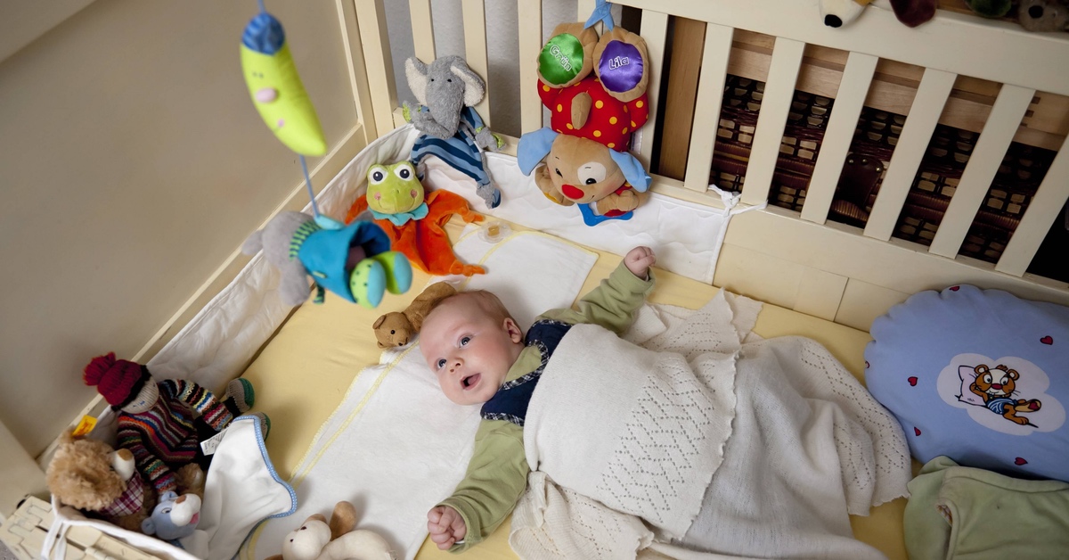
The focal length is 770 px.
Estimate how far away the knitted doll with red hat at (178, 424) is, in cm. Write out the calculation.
Opposite edges: (87, 385), (251, 385)
Physical size ~ 25.7 cm
Size in pixels = 251 - 87 = 164 px
Depth = focal length * physical size / size in pixels = 770 * 25.7 / 164 = 120.7 cm
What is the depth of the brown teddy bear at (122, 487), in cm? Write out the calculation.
Opposite edges: (48, 466), (199, 507)
Physical size ~ 22.3 cm
Size in pixels = sqrt((199 - 48)**2 + (507 - 466)**2) = 156 px
Depth = focal length * physical size / size in pixels = 770 * 22.3 / 156 = 110.1 cm
